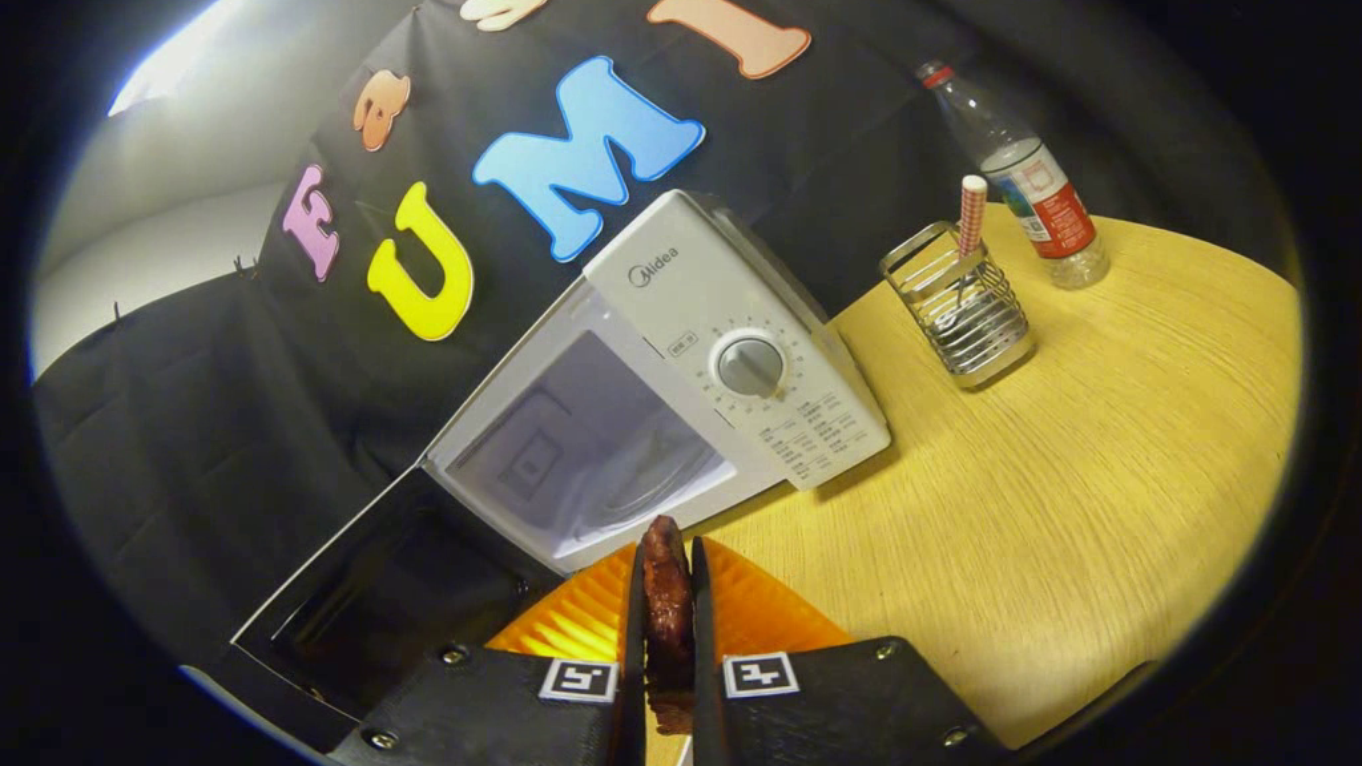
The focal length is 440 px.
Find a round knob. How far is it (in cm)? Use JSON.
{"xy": [748, 363], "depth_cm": 24.8}
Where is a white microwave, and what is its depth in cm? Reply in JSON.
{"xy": [677, 396], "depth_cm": 27.3}
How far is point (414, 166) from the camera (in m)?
0.689
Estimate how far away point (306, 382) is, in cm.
93.6
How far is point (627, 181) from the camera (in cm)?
62.3
